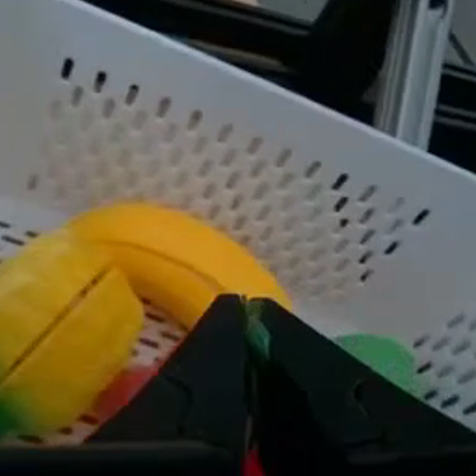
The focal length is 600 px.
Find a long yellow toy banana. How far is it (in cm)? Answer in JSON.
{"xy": [185, 264], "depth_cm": 20.3}
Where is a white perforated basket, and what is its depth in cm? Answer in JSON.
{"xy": [79, 116], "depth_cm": 20.7}
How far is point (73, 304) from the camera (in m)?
0.172
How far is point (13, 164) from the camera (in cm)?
22.0
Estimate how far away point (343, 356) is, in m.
0.080
